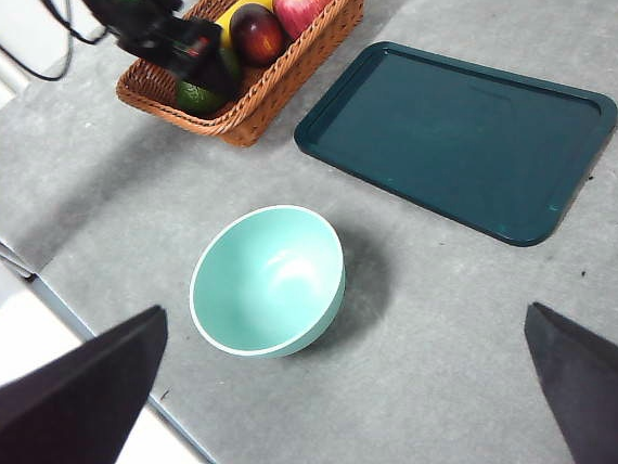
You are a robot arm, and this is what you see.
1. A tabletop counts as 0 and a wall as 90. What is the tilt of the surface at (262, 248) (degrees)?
about 68°
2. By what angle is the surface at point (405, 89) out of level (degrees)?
about 0°
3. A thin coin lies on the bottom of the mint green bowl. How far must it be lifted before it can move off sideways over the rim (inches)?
about 2.1 in
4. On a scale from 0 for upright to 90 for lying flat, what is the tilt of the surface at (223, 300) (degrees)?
about 26°
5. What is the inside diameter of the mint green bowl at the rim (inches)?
about 4.3 in
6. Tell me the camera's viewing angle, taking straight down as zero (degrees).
about 37°
